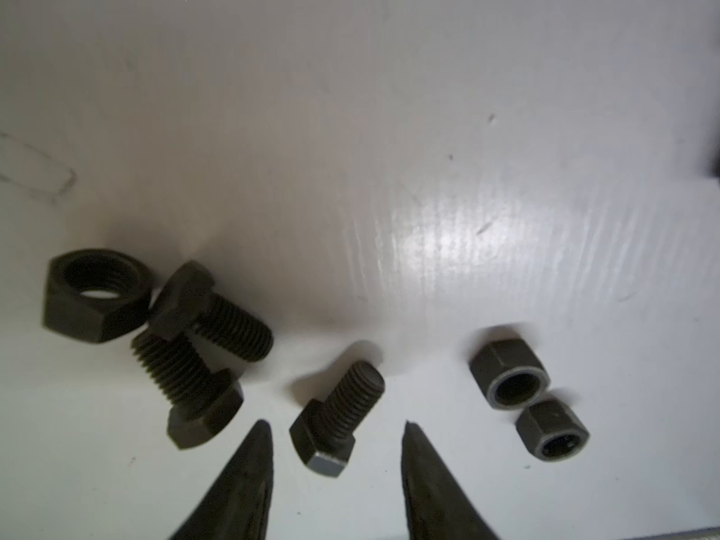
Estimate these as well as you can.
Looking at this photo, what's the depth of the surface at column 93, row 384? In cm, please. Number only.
9.9
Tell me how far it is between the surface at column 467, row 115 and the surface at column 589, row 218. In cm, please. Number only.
4.4
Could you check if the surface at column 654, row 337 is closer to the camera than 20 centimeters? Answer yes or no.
yes
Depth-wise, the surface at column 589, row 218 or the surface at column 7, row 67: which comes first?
surface at column 7, row 67
